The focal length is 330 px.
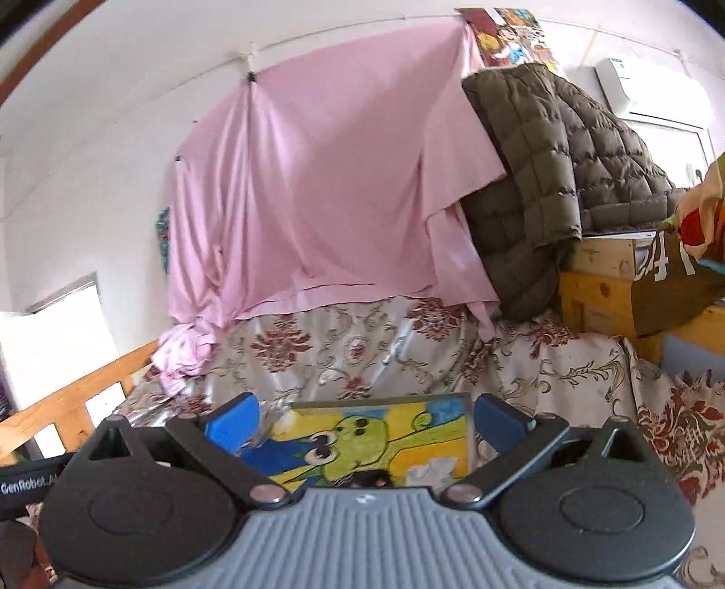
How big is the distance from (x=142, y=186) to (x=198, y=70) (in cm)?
59.1

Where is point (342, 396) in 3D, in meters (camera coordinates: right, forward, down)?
(-0.050, 0.648, 0.164)

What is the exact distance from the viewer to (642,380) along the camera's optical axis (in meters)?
0.31

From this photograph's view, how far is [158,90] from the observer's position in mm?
1086

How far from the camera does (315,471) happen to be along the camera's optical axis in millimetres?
488

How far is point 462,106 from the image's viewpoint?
0.73 m

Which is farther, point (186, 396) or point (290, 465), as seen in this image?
point (186, 396)

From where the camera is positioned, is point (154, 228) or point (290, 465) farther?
point (154, 228)

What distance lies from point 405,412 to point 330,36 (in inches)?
55.75

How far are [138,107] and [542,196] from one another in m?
1.74

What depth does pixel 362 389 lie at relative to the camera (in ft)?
2.11

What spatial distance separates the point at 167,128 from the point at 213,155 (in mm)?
340

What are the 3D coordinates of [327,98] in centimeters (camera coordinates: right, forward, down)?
(-15.2, 107.7, -81.2)

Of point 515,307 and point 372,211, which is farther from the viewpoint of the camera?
point 372,211

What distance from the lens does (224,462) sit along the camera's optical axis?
6.5 cm

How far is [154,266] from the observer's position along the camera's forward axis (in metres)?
1.26

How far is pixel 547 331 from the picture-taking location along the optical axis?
0.54 metres

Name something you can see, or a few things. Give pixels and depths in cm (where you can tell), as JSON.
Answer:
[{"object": "olive quilted jacket", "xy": [543, 181], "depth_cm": 57.3}, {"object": "wooden bed rail", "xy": [68, 403]}]
